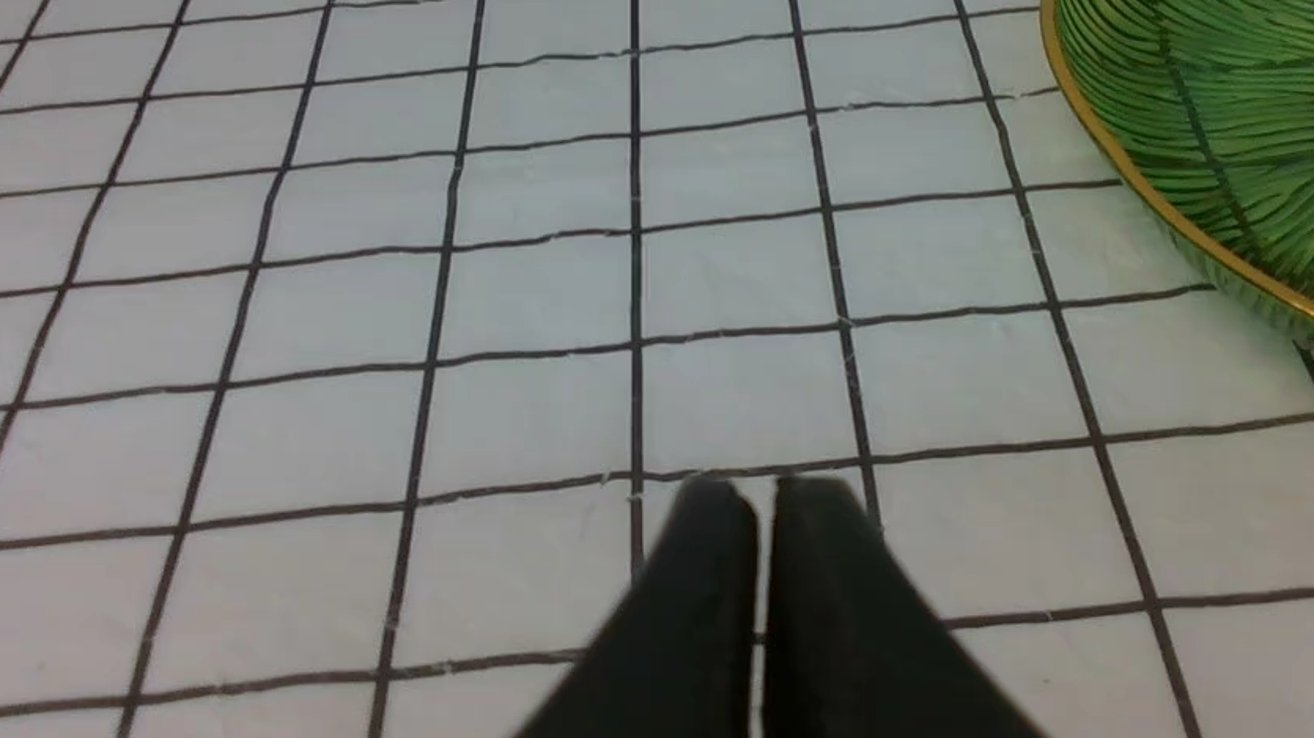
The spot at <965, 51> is 0.0 centimetres above the table.
